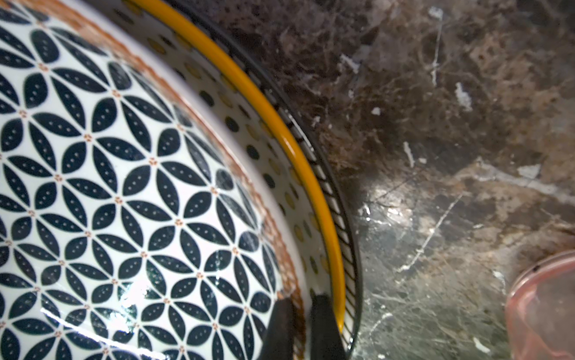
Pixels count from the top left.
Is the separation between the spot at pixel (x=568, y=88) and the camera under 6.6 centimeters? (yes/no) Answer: No.
